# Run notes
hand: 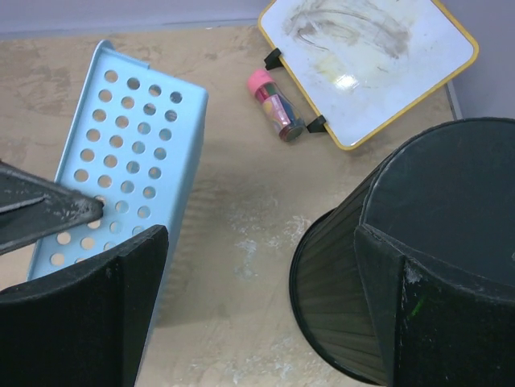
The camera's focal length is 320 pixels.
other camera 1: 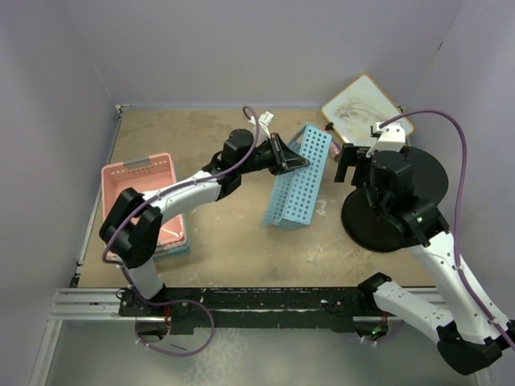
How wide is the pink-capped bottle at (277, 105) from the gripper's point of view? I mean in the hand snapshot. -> 0.039 m
